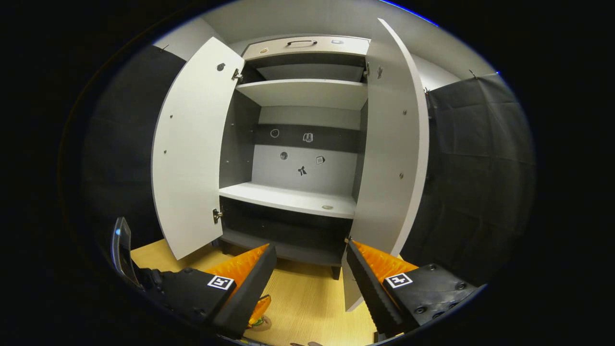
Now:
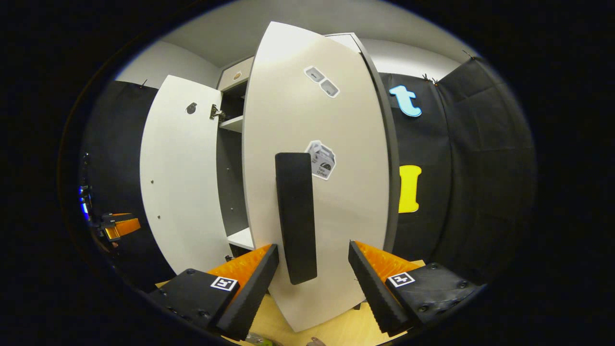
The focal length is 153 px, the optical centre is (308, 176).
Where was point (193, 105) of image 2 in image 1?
[222, 64]
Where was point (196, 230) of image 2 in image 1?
[193, 176]
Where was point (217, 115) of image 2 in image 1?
[237, 78]
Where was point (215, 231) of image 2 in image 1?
[209, 184]
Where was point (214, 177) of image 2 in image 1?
[221, 130]
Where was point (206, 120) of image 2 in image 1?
[228, 80]
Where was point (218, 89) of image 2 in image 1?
[243, 57]
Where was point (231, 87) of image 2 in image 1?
[255, 58]
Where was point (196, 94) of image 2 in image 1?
[227, 57]
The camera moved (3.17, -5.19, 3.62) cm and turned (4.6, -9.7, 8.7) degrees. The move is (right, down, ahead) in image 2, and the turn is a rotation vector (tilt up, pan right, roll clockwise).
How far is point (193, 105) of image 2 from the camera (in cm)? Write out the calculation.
In image 1: (222, 64)
Lens distortion: too large to triangulate
Estimated depth ≈ 15.9 cm
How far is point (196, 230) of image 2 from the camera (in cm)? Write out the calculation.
In image 1: (193, 176)
Lens distortion: too large to triangulate
Estimated depth ≈ 16.9 cm
